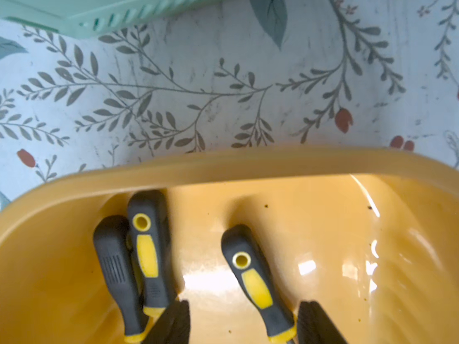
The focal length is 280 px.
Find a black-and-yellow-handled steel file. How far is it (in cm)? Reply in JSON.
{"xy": [147, 209], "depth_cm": 12.4}
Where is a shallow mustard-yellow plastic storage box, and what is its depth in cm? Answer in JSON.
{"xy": [387, 238], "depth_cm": 13.3}
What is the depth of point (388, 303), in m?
0.137
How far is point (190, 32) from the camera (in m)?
0.125
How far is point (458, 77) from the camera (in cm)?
12.6
